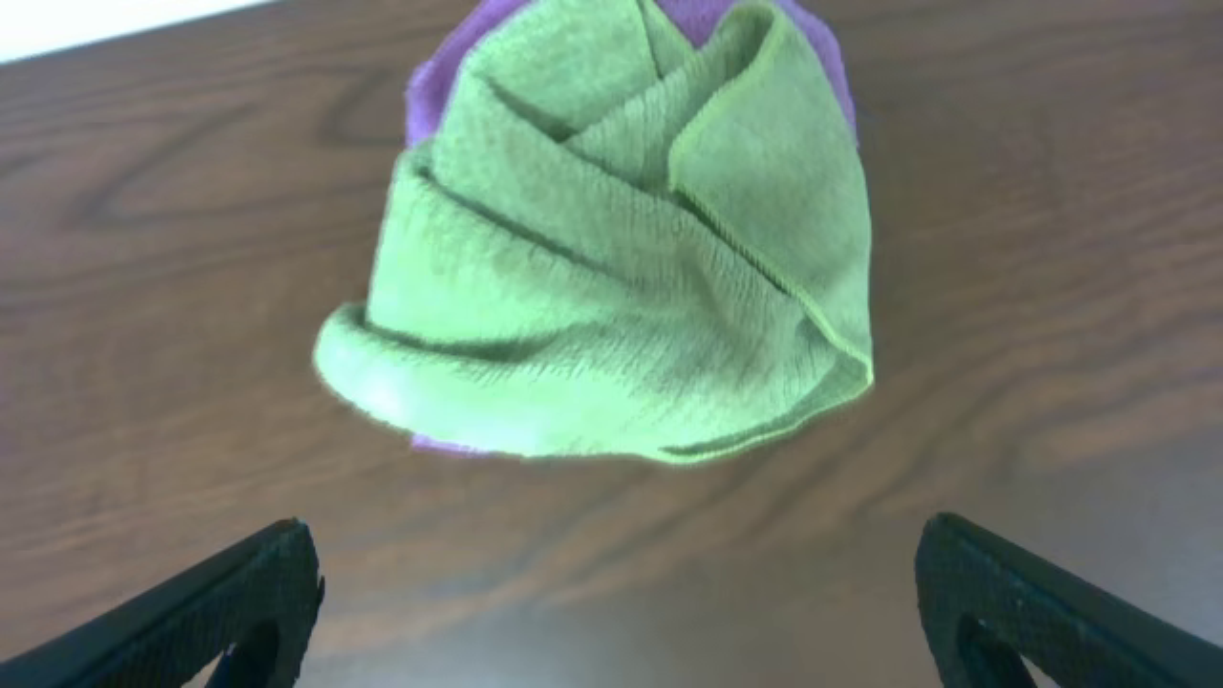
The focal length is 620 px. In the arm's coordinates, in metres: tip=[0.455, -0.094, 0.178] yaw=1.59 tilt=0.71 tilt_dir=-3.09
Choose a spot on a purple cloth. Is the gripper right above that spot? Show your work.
Purple cloth: pixel (430, 96)
Spot straight below the gripper: (618, 535)
Offset right in the picture ≈ -0.074 m
Offset up in the picture ≈ 0.167 m
Picture right, in the arm's axes = (cos(yaw), sin(yaw)) = (cos(1.59), sin(1.59)) = (-0.019, 1.000)
Picture up, in the arm's axes = (-sin(yaw), cos(yaw)) = (-1.000, -0.019)
Move = offset right × picture right + offset up × picture up = -0.074 × (-0.019, 1.000) + 0.167 × (-1.000, -0.019) = (-0.166, -0.077) m
Goal = tip + move = (0.455, -0.094) + (-0.166, -0.077) = (0.289, -0.171) m
Length of the move = √((-0.166)² + (-0.077)²) = 0.183 m
Lined up (within 0.02 m)? 0.183 ≥ 0.02, so no
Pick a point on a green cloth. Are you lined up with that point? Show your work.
Green cloth: pixel (614, 312)
Spot straight below the gripper: (618, 535)
Offset right in the picture ≈ -0.001 m
Offset up in the picture ≈ 0.081 m
Picture right, in the arm's axes = (cos(yaw), sin(yaw)) = (cos(1.59), sin(1.59)) = (-0.019, 1.000)
Picture up, in the arm's axes = (-sin(yaw), cos(yaw)) = (-1.000, -0.019)
Move = offset right × picture right + offset up × picture up = -0.001 × (-0.019, 1.000) + 0.081 × (-1.000, -0.019) = (-0.081, -0.003) m
Goal = tip + move = (0.455, -0.094) + (-0.081, -0.003) = (0.374, -0.097) m
Length of the move = √((-0.081)² + (-0.003)²) = 0.081 m
Lined up (within 0.02 m)? 0.081 ≥ 0.02, so no
